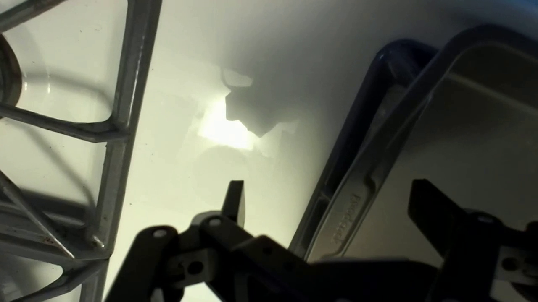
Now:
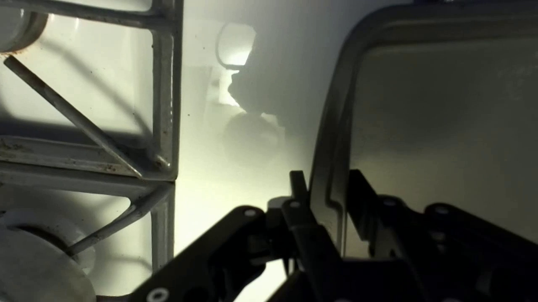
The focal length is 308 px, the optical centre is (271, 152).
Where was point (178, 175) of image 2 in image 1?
[113, 252]
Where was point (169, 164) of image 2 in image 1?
[104, 245]
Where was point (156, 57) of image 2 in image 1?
[107, 155]
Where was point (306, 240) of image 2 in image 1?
on the gripper
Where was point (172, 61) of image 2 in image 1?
[121, 162]
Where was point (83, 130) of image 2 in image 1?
[26, 212]
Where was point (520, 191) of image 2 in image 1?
out of view
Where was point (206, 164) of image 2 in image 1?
hidden
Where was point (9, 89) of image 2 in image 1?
out of view
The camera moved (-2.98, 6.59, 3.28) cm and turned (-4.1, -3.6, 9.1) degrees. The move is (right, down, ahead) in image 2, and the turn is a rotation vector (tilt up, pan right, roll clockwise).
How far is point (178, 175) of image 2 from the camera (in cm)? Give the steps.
Same point in image 1: (113, 252)
Lens distortion: small
Without the rotation = (113, 252) rotated by (4.1, 3.6, -9.1) degrees = (155, 247)
Shift in y = 247 - 175 = 72 px
Pixels from centre = 247 - 152 = 95 px
Depth = (focal length * move down - pixels from centre * move ahead) / shift = (308 * 6.59 - 95 * 3.28) / 72 = (2029.72 - 311.6) / 72 = 1718.12 / 72 = 23.9 cm
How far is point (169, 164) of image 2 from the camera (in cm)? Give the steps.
Same point in image 1: (104, 245)
Lens distortion: small
Without the rotation = (104, 245) rotated by (4.1, 3.6, -9.1) degrees = (145, 241)
Shift in y = 241 - 164 = 77 px
Pixels from centre = 241 - 152 = 89 px
Depth = (focal length * move down - pixels from centre * move ahead) / shift = (308 * 6.59 - 89 * 3.28) / 77 = (2029.72 - 291.92) / 77 = 1737.8 / 77 = 22.6 cm
